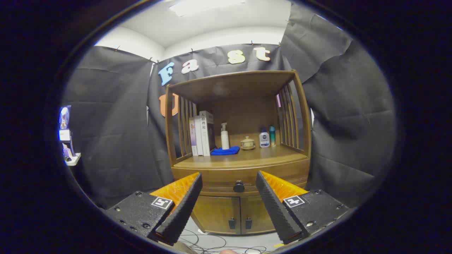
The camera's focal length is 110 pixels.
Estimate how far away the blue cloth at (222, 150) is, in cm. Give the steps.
Actual size ≈ 16.5 cm
Edge pixels: (211, 152), (239, 149)
Size in pixels = sqrt((239 - 211)^2 + (152 - 149)^2) = 28 px
Depth = focal length * actual size / size in pixels = 110 * 16.5 / 28 = 64.8 cm
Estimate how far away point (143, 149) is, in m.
0.924
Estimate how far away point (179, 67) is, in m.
1.166
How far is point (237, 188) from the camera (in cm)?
34.1
